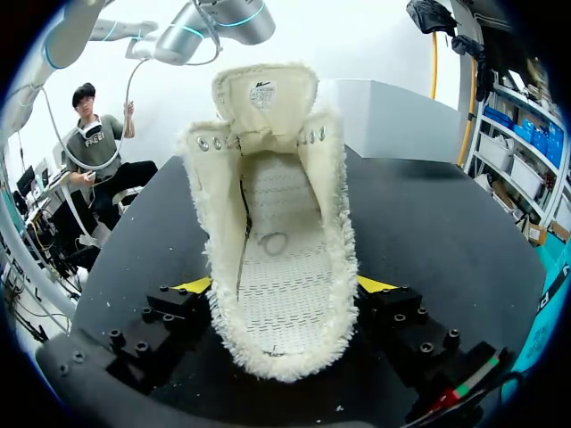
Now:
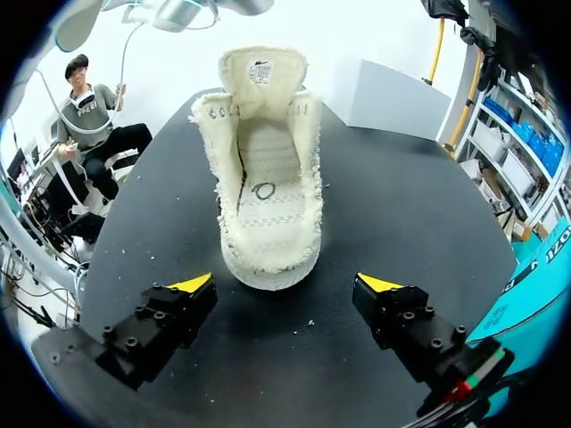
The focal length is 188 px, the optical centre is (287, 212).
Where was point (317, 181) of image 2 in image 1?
[347, 234]
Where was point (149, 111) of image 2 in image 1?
[157, 149]
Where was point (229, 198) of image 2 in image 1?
[224, 263]
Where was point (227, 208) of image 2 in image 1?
[221, 279]
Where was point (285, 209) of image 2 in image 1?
[302, 269]
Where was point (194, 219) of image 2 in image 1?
[188, 278]
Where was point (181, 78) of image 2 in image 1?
[187, 116]
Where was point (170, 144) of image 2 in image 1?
[169, 184]
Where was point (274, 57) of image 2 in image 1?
[277, 76]
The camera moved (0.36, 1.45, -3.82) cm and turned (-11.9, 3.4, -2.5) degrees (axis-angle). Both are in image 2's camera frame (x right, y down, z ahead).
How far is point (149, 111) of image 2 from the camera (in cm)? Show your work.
Match in image 1: (157, 149)
Lens distortion: too large to triangulate
Estimated depth: about 114.8 cm
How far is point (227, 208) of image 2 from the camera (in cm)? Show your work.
Match in image 1: (221, 279)
Lens distortion: too large to triangulate
Estimated depth: about 11.3 cm
